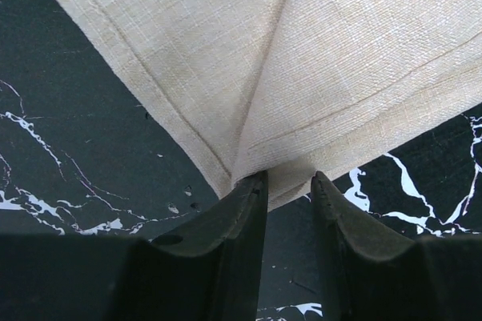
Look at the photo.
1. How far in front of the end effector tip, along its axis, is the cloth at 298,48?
approximately 2.4 centimeters
